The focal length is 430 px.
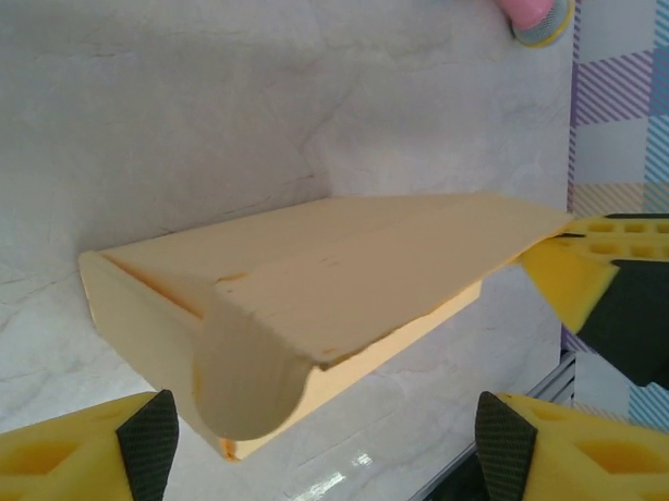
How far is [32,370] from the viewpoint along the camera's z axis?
166 millimetres

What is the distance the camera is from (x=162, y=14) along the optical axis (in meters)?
0.19

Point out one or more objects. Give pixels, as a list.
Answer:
- box (340, 284)

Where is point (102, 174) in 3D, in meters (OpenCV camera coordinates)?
(-0.099, -0.032, 0.180)

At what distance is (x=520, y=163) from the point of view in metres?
0.48

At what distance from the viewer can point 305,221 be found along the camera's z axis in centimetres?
19.9

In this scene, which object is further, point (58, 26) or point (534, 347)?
point (534, 347)

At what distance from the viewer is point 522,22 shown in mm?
412

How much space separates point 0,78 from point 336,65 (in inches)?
7.08

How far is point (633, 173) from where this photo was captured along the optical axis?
1.996ft

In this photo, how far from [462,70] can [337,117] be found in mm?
169

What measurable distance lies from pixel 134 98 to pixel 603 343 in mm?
223

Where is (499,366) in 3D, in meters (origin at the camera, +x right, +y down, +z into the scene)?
(0.186, 0.131, 0.485)

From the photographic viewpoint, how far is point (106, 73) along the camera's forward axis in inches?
6.99

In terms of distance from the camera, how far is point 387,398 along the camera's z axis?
0.34m

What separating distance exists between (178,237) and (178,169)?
0.04 meters

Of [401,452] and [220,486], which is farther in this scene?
[401,452]

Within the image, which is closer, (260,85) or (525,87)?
(260,85)
